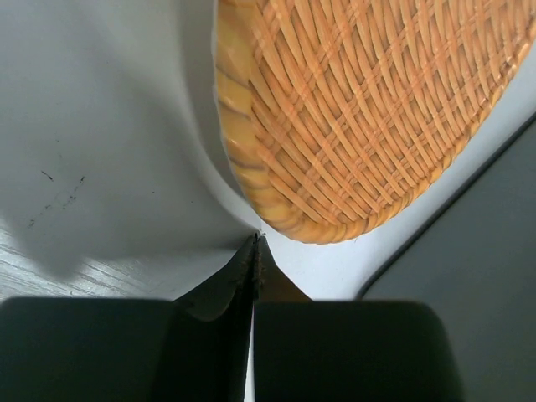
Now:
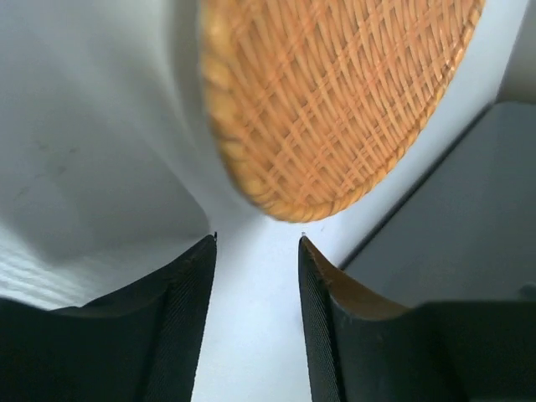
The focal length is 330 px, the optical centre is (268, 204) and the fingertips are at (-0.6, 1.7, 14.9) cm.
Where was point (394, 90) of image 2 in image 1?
[442, 93]
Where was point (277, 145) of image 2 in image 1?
[306, 163]
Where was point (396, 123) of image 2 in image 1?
[443, 130]
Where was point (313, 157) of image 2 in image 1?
[347, 172]
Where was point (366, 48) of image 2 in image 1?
[412, 48]
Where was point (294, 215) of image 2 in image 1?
[324, 236]
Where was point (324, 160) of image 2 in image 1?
[359, 174]
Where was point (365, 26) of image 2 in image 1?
[412, 24]
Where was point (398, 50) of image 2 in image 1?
[449, 49]
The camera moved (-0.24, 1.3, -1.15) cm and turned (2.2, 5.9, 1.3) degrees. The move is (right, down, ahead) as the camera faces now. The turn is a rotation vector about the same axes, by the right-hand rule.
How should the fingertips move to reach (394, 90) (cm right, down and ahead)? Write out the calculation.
In image 1: (442, 93)
Lens distortion: small
With the camera's turn undone = (442, 93) rotated by (-2.2, -5.9, -1.3) degrees = (397, 108)
Shift in y = 108 - 90 = 18 px
Pixels from centre = 108 - 204 = -96 px
Depth = (focal length * move down - pixels from centre * move ahead) / shift = (330 * 1.3 - (-96) * (-1.15)) / 18 = (429 - 110.4) / 18 = 318.6 / 18 = 17.7 cm
Right of the camera = (x - centre x) * depth / focal length = (394 - 268) * 17.7 / 330 = 6.8 cm
Down from the camera = (y - centre y) * depth / focal length = (90 - 204) * 17.7 / 330 = -6.1 cm
Offset = (right, down, depth) - fingertips = (6.8, -6.1, 17.7) - (-0.6, 1.7, 14.9) = (7.4, -7.8, 2.8) cm
Would closing now pinch that exact spot? no
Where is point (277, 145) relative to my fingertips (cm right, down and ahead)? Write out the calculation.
In image 1: (306, 163)
Lens distortion: small
With the camera's turn undone = (306, 163) rotated by (-2.2, -5.9, -1.3) degrees = (271, 176)
Shift in y = 176 - 145 = 31 px
Pixels from centre = 176 - 204 = -28 px
Depth = (focal length * move down - pixels from centre * move ahead) / shift = (330 * 1.3 - (-28) * (-1.15)) / 31 = (429 - 32.2) / 31 = 396.8 / 31 = 12.8 cm
Right of the camera = (x - centre x) * depth / focal length = (277 - 268) * 12.8 / 330 = 0.3 cm
Down from the camera = (y - centre y) * depth / focal length = (145 - 204) * 12.8 / 330 = -2.3 cm
Offset = (right, down, depth) - fingertips = (0.3, -2.3, 12.8) - (-0.6, 1.7, 14.9) = (0.9, -4.0, -2.1) cm
Would closing now pinch that exact spot? no
